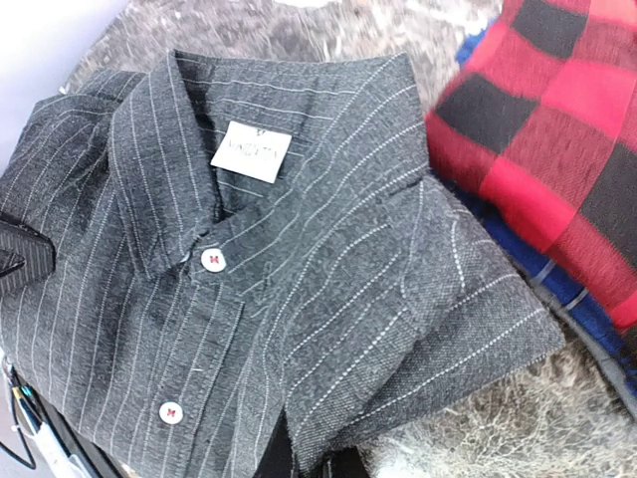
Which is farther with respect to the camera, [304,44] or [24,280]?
[304,44]

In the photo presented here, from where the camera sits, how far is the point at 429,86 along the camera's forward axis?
0.20m

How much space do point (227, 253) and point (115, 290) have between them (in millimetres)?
65

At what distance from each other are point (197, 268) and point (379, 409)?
0.12 m

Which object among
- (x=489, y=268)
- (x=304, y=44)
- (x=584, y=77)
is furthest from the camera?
(x=304, y=44)

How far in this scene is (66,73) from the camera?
1.093ft

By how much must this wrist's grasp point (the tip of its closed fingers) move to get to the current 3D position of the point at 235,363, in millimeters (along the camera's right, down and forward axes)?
(-36, 7, 60)

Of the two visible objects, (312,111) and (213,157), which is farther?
(213,157)

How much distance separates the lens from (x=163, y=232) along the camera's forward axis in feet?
0.53

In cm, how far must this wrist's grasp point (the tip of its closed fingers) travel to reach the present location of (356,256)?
4.9

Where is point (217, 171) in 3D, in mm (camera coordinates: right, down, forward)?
(-45, -33, 160)

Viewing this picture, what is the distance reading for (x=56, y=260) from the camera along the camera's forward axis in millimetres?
144

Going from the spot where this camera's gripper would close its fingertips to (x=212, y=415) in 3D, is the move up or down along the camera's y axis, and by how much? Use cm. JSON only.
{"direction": "down", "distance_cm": 3.4}

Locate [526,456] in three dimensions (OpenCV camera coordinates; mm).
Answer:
(131, 131, 148)

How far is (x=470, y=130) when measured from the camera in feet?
0.42

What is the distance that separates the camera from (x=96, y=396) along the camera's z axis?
14.5 cm

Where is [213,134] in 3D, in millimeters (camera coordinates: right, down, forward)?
(-49, -53, 162)

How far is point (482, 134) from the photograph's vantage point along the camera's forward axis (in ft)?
0.41

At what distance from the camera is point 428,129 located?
0.459 ft

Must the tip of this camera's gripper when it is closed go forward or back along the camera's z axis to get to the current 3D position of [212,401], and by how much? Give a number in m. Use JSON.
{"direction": "forward", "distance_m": 0.056}

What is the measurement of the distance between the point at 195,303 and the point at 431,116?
0.467 feet

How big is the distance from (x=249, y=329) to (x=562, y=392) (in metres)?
0.18

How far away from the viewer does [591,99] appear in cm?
10.0

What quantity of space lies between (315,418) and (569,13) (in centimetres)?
21.4

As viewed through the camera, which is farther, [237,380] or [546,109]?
[237,380]

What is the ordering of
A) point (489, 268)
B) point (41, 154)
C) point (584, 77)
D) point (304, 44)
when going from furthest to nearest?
point (304, 44)
point (41, 154)
point (584, 77)
point (489, 268)
